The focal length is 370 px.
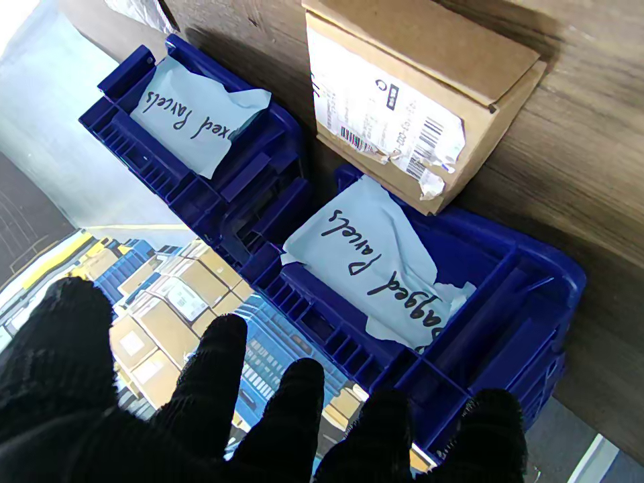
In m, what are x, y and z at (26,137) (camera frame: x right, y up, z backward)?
(-0.663, 0.235, -0.747)

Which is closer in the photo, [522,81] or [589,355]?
[522,81]

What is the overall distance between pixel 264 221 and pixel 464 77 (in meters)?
0.203

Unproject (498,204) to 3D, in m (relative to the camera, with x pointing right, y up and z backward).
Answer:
(0.113, 0.024, -0.254)

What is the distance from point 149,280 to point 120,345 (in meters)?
0.114

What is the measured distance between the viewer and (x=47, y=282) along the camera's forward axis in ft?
1.982

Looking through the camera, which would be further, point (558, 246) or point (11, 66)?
point (11, 66)

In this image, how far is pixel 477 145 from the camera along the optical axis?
173 mm

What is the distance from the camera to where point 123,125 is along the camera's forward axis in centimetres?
33.8

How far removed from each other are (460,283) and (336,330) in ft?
0.280

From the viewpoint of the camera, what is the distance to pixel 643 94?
147 mm

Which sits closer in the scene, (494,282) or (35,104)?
(494,282)

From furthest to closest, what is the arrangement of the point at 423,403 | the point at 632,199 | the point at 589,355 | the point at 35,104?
the point at 35,104
the point at 589,355
the point at 423,403
the point at 632,199

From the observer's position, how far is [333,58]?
0.195m

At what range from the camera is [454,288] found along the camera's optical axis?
0.246 metres

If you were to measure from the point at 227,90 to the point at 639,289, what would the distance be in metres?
0.344

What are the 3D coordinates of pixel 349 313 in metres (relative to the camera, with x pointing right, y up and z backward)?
(0.017, -0.048, -0.247)

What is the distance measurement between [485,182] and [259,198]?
7.02 inches

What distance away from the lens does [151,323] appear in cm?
55.0

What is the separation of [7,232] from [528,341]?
87.0 centimetres

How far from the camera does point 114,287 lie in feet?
1.920

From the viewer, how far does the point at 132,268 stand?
1.969ft

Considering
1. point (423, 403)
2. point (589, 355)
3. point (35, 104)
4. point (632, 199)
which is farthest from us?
point (35, 104)
